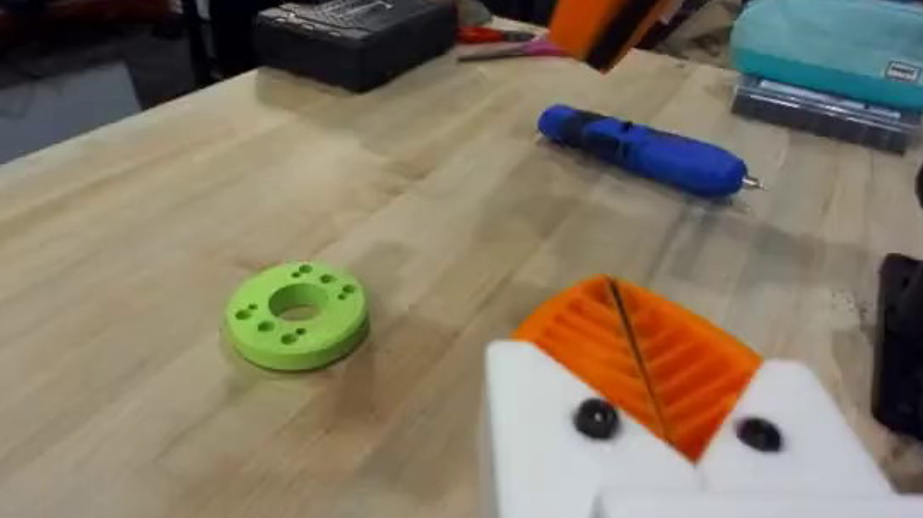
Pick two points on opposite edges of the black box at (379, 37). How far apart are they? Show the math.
Physical size ≈ 26.4 cm
Edges: (255, 37), (455, 37)
Size in the image = 455 - 255 = 200 px
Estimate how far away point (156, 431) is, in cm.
34.3
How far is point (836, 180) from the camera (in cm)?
62.8
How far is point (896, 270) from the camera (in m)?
0.482
